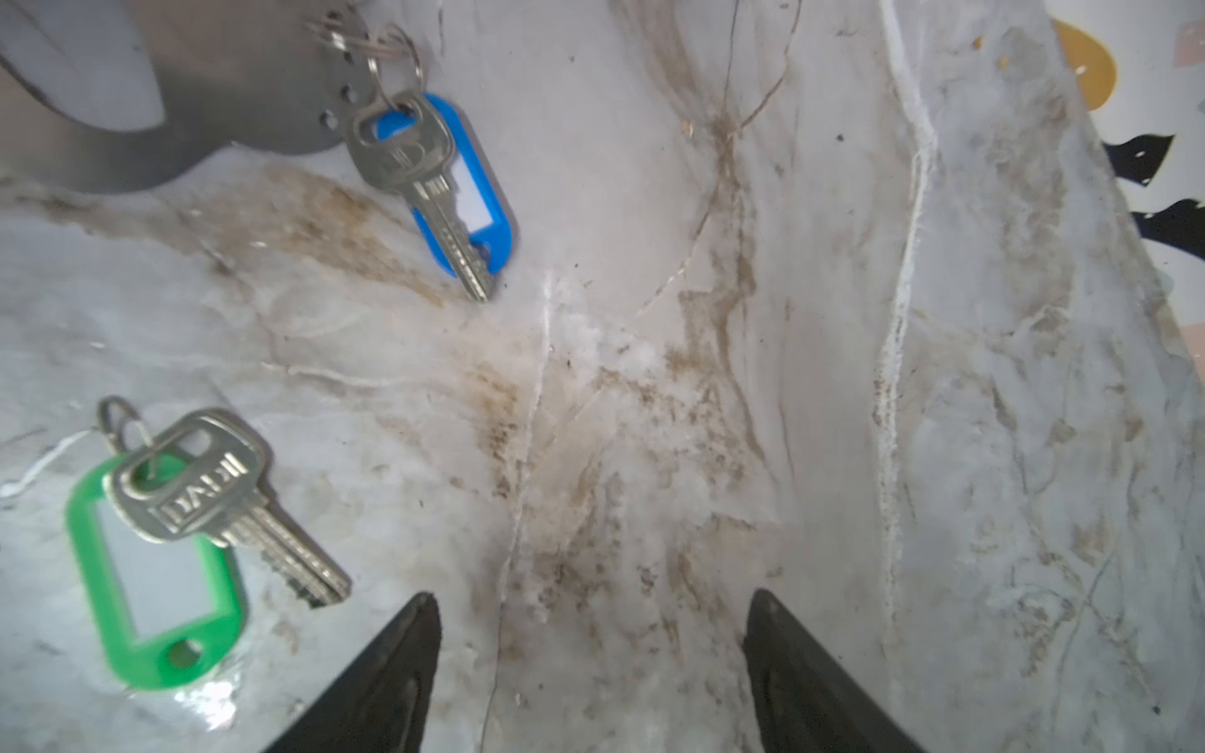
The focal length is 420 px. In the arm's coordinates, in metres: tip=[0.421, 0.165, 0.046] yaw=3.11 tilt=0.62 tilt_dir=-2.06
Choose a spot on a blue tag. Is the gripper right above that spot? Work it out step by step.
Blue tag: pixel (479, 208)
Spot straight below the gripper: (557, 567)
Error right in the picture ≈ -0.023 m
Error up in the picture ≈ 0.094 m
Picture right, in the arm's axes = (cos(yaw), sin(yaw)) = (cos(3.11), sin(3.11)) = (-1.000, 0.032)
Picture up, in the arm's axes = (-sin(yaw), cos(yaw)) = (-0.032, -1.000)
Move = error right × picture right + error up × picture up = -0.023 × (-1.000, 0.032) + 0.094 × (-0.032, -1.000) = (0.020, -0.095) m
New position = tip + move = (0.421, 0.165) + (0.020, -0.095) = (0.441, 0.070) m
Distance to move = √(0.020² + (-0.095)²) = 0.097 m
Lined up (within 0.02 m)? 0.097 ≥ 0.02, so no
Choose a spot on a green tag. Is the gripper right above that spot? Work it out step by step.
Green tag: pixel (165, 594)
Spot straight below the gripper: (557, 567)
Error right in the picture ≈ -0.089 m
Error up in the picture ≈ 0.005 m (as if seen from straight overhead; perspective puts the point's pixel below the landing spot)
Picture right, in the arm's axes = (cos(yaw), sin(yaw)) = (cos(3.11), sin(3.11)) = (-1.000, 0.032)
Picture up, in the arm's axes = (-sin(yaw), cos(yaw)) = (-0.032, -1.000)
Move = error right × picture right + error up × picture up = -0.089 × (-1.000, 0.032) + 0.005 × (-0.032, -1.000) = (0.089, -0.008) m
New position = tip + move = (0.421, 0.165) + (0.089, -0.008) = (0.510, 0.157) m
Distance to move = √(0.089² + (-0.008)²) = 0.089 m
Lined up (within 0.02 m)? 0.089 ≥ 0.02, so no
